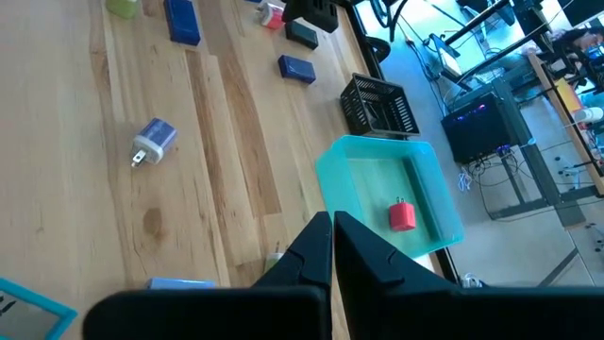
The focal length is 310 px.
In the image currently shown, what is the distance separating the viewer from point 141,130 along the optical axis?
1.050 feet

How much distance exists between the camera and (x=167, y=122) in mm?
341

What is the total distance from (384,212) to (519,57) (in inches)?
132.25

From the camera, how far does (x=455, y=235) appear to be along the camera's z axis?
531 millimetres

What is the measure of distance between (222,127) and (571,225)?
15.169 feet

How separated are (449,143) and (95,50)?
2960 mm

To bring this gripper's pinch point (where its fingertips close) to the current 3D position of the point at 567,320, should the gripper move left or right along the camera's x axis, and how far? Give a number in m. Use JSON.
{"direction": "right", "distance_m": 0.021}

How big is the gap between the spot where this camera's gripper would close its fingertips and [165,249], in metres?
0.24

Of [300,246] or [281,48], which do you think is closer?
[300,246]

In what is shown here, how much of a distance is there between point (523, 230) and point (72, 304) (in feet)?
12.09

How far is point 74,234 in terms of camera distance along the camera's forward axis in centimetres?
25.4

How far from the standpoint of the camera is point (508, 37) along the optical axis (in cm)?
328.7

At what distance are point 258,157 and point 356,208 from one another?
5.66 inches

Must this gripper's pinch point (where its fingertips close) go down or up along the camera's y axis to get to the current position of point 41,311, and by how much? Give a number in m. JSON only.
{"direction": "down", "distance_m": 0.083}

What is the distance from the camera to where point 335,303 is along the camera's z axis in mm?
392

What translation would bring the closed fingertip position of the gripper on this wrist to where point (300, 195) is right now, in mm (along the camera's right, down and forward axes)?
(-21, 17, 314)

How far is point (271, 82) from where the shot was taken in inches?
18.44

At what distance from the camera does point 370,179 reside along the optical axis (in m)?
0.53

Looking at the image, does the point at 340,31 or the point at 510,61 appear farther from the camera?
the point at 510,61

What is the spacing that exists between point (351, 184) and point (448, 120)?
2846mm

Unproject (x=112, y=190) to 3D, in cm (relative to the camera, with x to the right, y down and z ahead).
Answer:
(-18.3, 1.9, 28.4)

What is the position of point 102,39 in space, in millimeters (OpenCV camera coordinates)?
(-225, -142, 329)

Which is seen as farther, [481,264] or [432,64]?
[432,64]

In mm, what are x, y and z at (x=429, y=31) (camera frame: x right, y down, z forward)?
(1412, -1609, 3537)

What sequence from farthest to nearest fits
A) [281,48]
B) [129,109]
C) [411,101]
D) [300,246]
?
[411,101]
[281,48]
[129,109]
[300,246]

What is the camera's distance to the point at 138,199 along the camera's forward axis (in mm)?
295

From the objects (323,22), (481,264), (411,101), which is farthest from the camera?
(411,101)
